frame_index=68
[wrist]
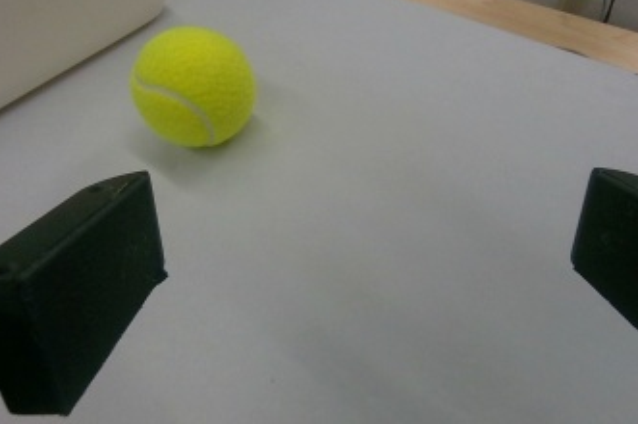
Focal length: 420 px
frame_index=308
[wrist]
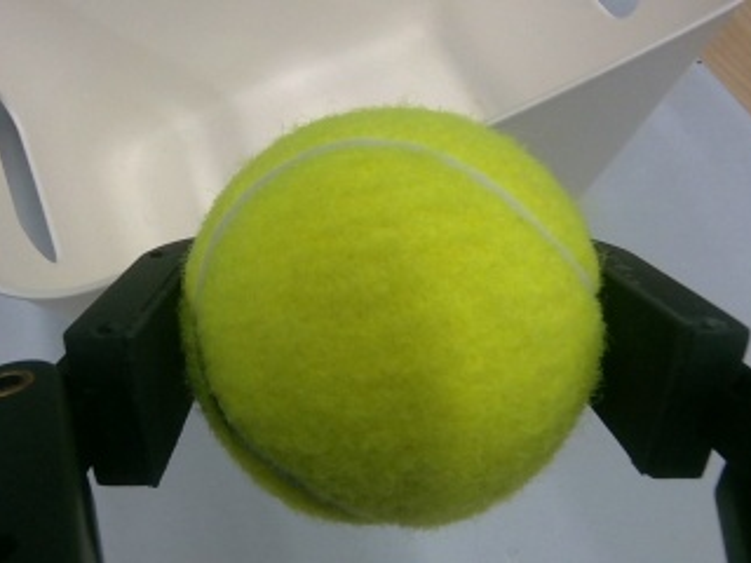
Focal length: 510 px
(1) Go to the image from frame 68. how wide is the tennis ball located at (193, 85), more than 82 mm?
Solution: no
